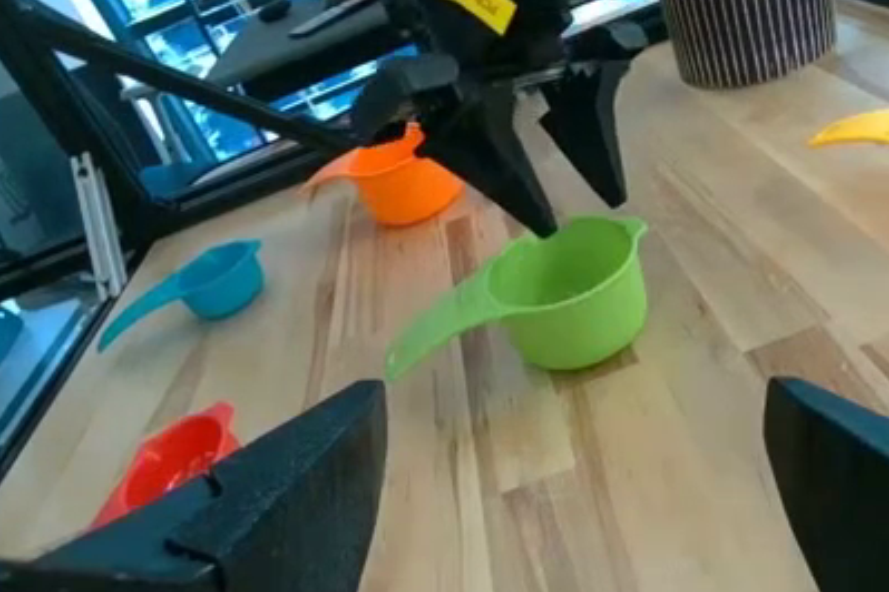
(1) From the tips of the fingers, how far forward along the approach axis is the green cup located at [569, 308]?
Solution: 20.8 cm along the approach axis.
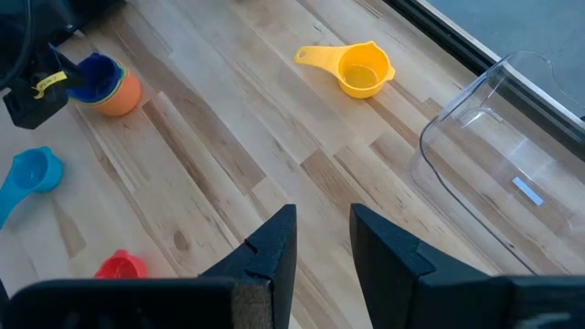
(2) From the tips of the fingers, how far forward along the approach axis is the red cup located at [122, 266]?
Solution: 22.3 cm along the approach axis.
